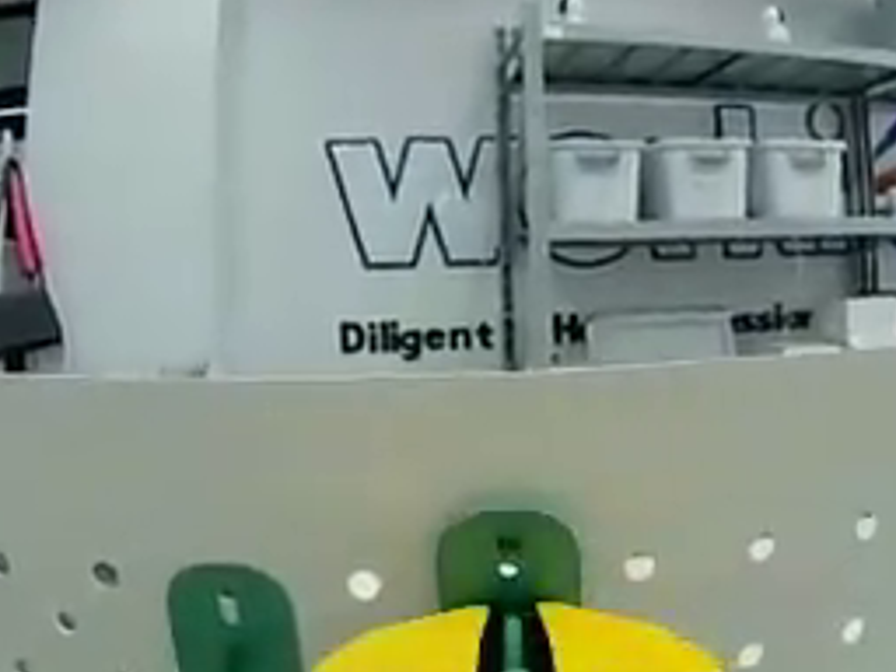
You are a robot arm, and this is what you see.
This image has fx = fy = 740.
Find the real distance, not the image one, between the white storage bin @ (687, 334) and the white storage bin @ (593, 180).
~52.5 centimetres
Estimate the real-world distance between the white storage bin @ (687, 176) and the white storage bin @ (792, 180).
~33.8 centimetres
